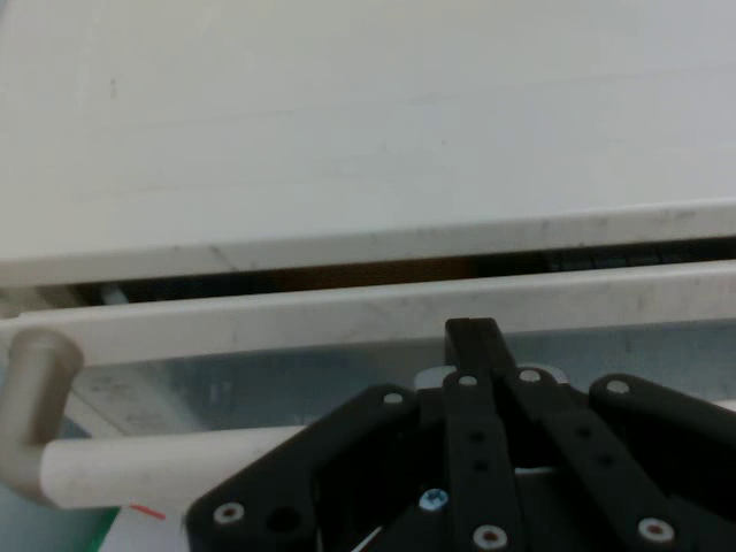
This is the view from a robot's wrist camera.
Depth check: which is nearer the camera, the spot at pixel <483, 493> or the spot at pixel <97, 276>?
The spot at pixel <483, 493>
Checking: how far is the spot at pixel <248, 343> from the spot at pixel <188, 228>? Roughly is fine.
40mm
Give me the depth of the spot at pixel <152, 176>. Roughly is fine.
223mm
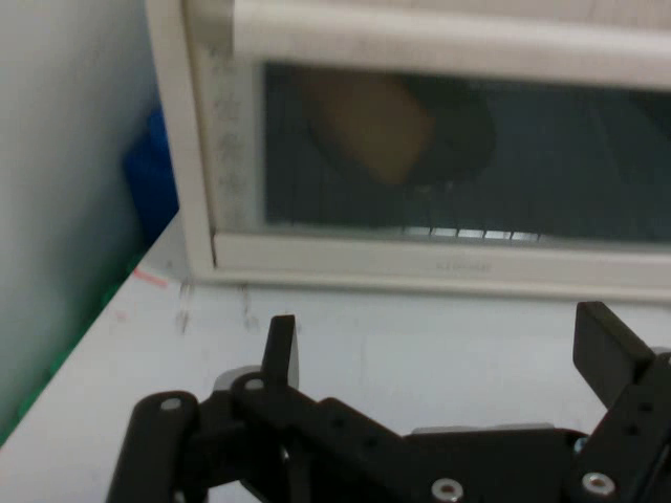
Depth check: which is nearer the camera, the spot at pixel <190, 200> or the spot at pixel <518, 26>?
The spot at pixel <518, 26>
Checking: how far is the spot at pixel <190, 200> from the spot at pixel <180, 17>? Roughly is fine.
143mm
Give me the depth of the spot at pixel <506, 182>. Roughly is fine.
429mm
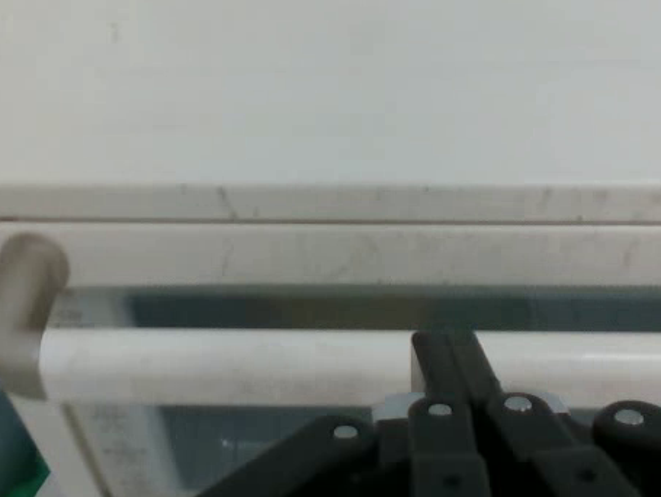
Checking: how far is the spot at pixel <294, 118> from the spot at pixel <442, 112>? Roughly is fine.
47mm
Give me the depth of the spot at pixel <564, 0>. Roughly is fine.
319mm
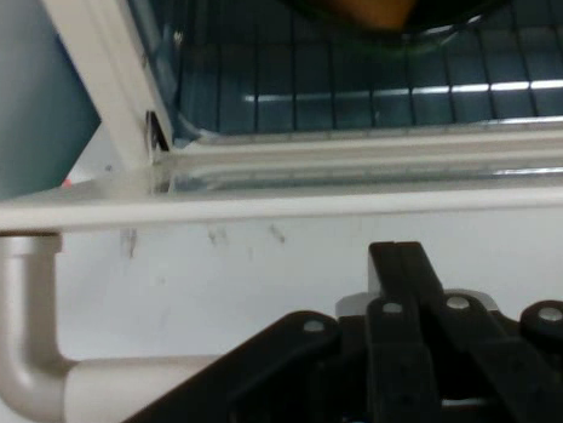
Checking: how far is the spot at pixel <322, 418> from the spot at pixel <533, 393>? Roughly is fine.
44mm
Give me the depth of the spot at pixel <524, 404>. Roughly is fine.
106mm
